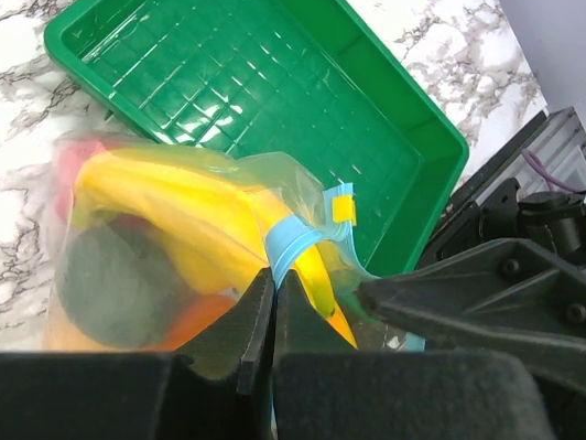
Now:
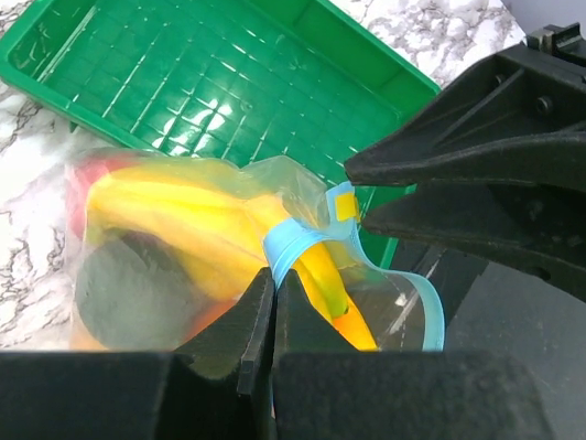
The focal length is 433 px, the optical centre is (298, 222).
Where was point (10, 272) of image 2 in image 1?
[15, 252]
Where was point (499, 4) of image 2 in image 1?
[528, 71]
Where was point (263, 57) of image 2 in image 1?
[303, 80]
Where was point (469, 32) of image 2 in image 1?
[497, 92]
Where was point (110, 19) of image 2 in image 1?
[163, 13]
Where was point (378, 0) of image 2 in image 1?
[419, 45]
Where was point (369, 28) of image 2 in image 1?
[408, 71]
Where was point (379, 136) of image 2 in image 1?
[399, 177]
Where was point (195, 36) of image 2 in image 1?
[242, 47]
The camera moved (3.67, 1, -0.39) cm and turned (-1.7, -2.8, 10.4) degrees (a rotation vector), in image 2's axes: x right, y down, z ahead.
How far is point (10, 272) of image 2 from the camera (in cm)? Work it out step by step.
In image 1: (15, 252)
Lens distortion: small
Corrected for the turn = (15, 252) rotated by (1.7, 2.8, -10.4) degrees = (54, 286)
Shift in x = 54 - 10 = 44 px
Pixels from centre = 54 - 298 = -244 px
Depth = (focal length * move right - pixels from centre * move ahead) / shift = (433 * 3.67 - (-244) * (-0.39)) / 44 = (1589.11 - 95.16) / 44 = 1493.95 / 44 = 34.0 cm
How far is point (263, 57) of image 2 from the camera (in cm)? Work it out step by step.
In image 1: (303, 80)
Lens distortion: small
Corrected for the turn = (303, 80) rotated by (1.7, 2.8, -10.4) degrees = (297, 65)
Shift in x = 297 - 263 = 34 px
Pixels from centre = 297 - 298 = -1 px
Depth = (focal length * move right - pixels from centre * move ahead) / shift = (433 * 3.67 - (-1) * (-0.39)) / 34 = (1589.11 - 0.39) / 34 = 1588.72 / 34 = 46.7 cm
